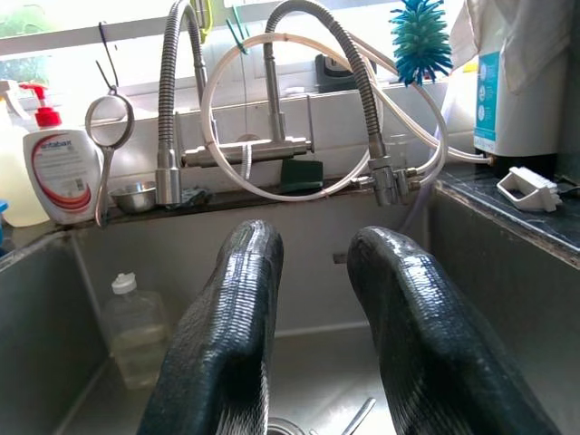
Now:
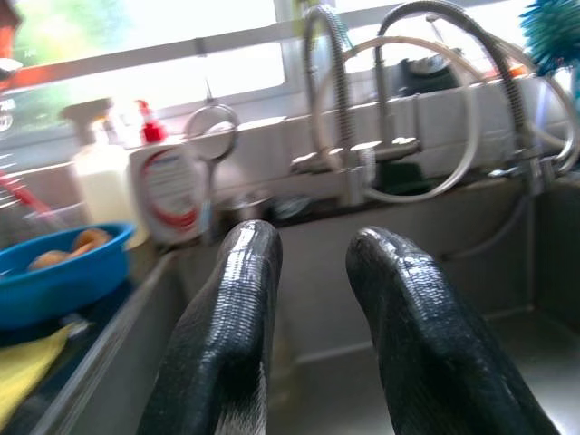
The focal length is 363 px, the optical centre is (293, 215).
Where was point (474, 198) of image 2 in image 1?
[365, 202]
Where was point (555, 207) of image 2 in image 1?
[439, 218]
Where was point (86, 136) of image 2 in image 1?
out of view
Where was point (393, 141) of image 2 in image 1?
[284, 140]
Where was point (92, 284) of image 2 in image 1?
out of view
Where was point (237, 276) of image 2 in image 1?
on the gripper
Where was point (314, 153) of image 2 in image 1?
[202, 147]
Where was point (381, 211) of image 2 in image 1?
[270, 208]
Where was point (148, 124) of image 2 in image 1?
[42, 109]
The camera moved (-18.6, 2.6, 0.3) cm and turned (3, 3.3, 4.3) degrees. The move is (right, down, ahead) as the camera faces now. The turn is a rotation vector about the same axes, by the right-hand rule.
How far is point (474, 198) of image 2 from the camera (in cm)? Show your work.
Match in image 1: (365, 202)
Lens distortion: small
Without the rotation = (365, 202) rotated by (-3, -3.3, -4.3) degrees = (343, 217)
Disparity in x = 343 - 474 = -131 px
Pixels from centre = 343 - 293 = 50 px
Depth = (focal length * move right - pixels from centre * move ahead) / disparity = (363 * (-18.6) - 50 * 0.3) / (-131) = (-6751.8 - 15) / (-131) = -6766.8 / (-131) = 51.7 cm
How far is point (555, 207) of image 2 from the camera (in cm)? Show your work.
Match in image 1: (439, 218)
Lens distortion: small
Without the rotation = (439, 218) rotated by (-3, -3.3, -4.3) degrees = (416, 227)
Disparity in x = 416 - 555 = -139 px
Pixels from centre = 416 - 293 = 123 px
Depth = (focal length * move right - pixels from centre * move ahead) / disparity = (363 * (-18.6) - 123 * 0.3) / (-139) = (-6751.8 - 36.9) / (-139) = -6788.7 / (-139) = 48.8 cm
